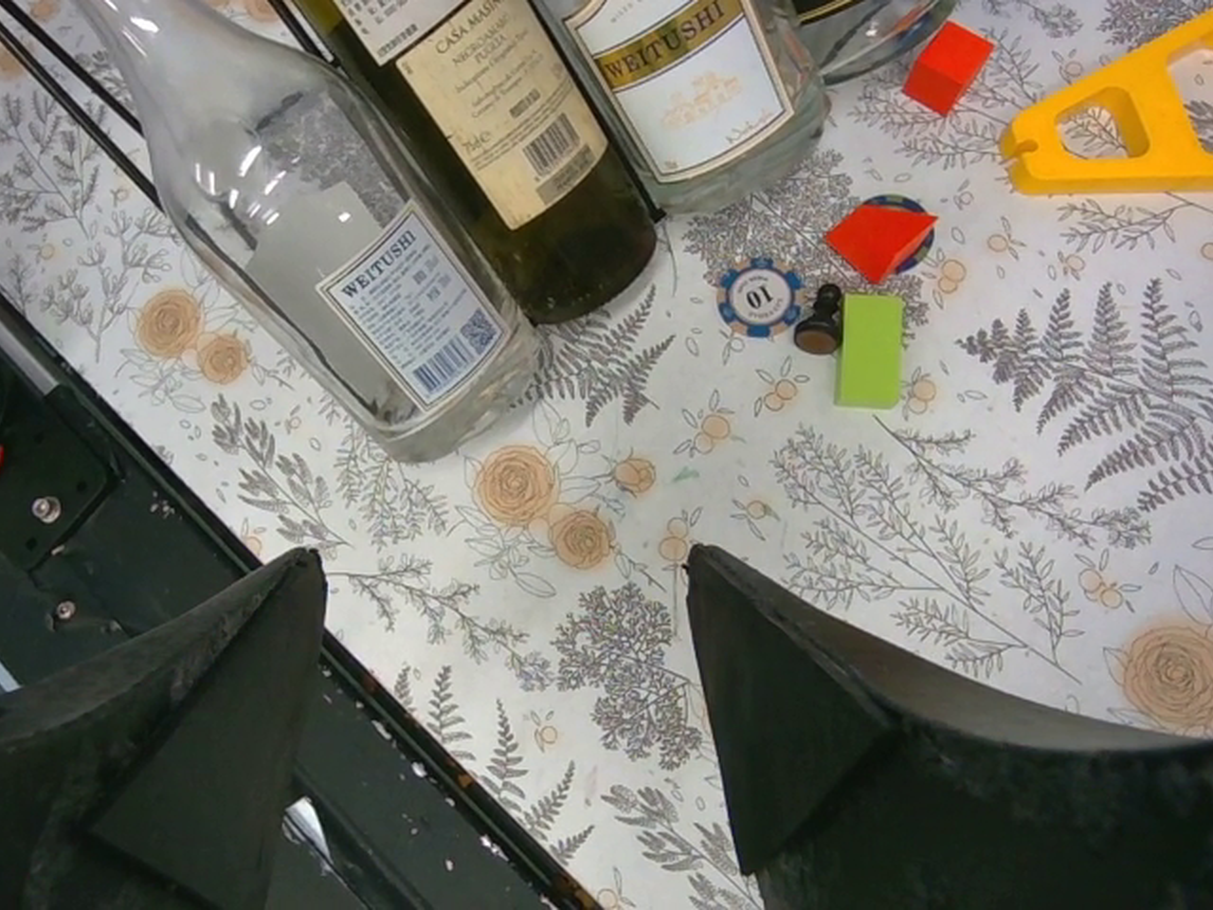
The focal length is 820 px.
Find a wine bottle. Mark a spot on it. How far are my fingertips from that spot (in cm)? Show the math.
Where the fingertips would meet: pixel (503, 565), depth ≈ 14.9 cm
Wine bottle: pixel (457, 65), depth ≈ 30.5 cm
Forward = object depth - fingertip depth = 30.5 - 14.9 = 15.6 cm
Right of the fingertips ≈ -1.8 cm
Down from the fingertips ≈ -16.7 cm
Total distance = √(forward² + right² + down²) = √(15.6² + (-1.8)² + (-16.7)²) = 22.9 cm
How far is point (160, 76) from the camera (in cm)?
29.5
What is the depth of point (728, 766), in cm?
12.3
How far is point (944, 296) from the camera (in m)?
0.380
